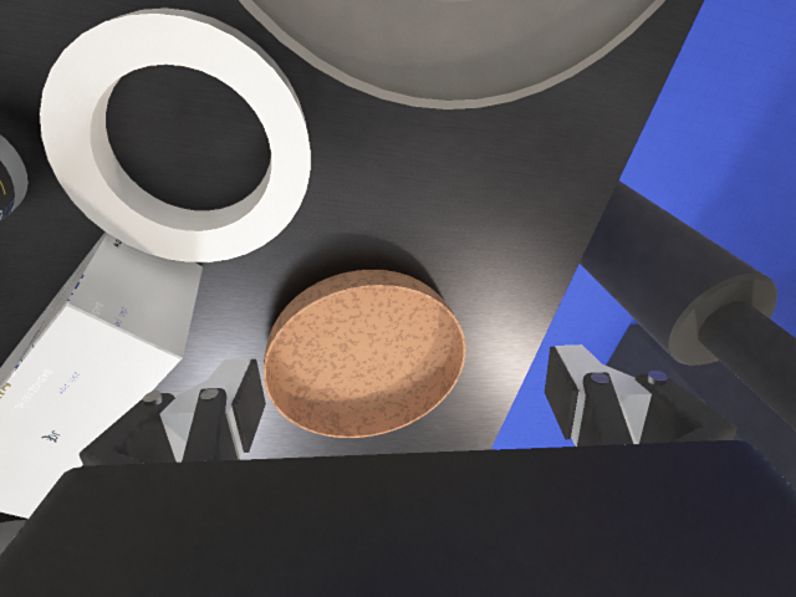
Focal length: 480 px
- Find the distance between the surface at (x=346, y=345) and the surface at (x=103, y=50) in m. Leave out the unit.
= 0.208
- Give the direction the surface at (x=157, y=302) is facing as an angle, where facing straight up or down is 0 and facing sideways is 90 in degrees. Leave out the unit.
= 90
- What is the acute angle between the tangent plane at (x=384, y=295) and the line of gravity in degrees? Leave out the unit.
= 90
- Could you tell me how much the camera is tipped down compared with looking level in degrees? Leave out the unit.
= 53
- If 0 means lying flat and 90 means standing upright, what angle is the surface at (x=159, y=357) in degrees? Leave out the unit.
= 1
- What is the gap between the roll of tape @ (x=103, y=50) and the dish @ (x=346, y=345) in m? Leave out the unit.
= 0.047
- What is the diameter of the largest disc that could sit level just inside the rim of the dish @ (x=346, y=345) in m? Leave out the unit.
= 0.132
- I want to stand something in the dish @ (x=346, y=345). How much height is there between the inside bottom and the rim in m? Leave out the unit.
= 0.020
